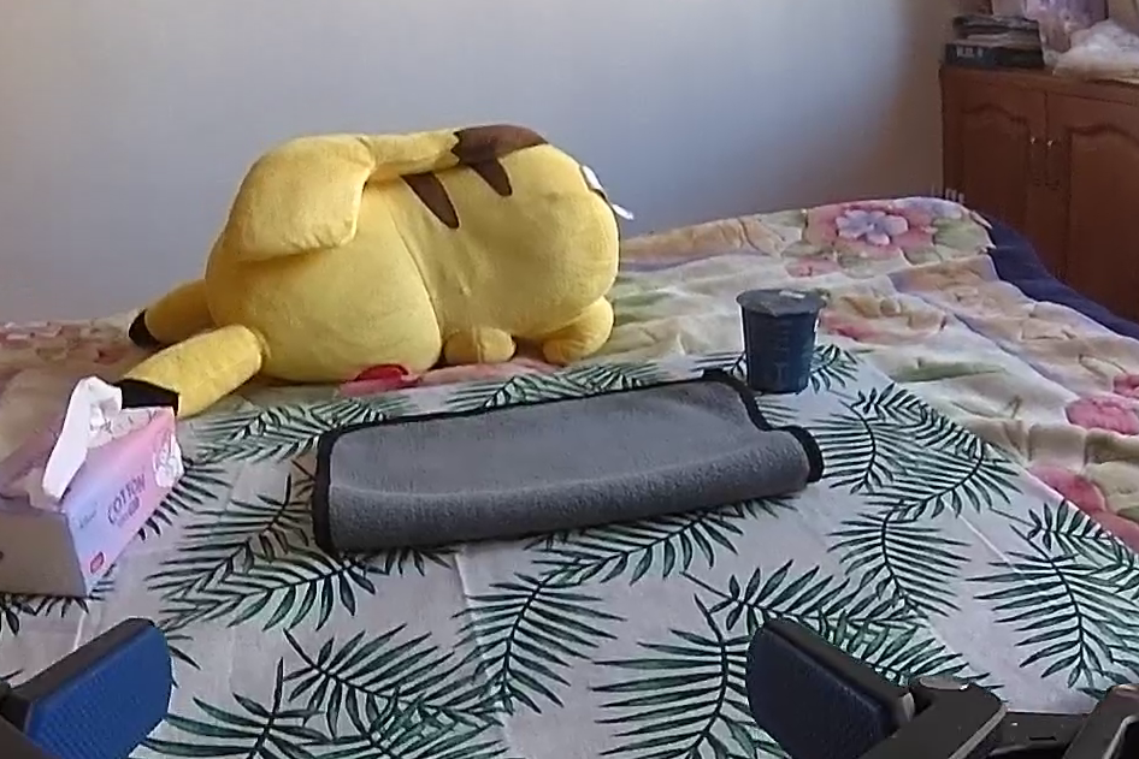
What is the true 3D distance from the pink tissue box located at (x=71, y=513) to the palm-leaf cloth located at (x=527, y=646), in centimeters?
23.8 centimeters
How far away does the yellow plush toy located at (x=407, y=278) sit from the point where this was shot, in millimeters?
751 millimeters
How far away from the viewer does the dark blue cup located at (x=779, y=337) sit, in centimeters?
60.3 centimeters
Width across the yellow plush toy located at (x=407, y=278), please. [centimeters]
20.4 centimeters
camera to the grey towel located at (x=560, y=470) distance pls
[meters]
0.503 meters
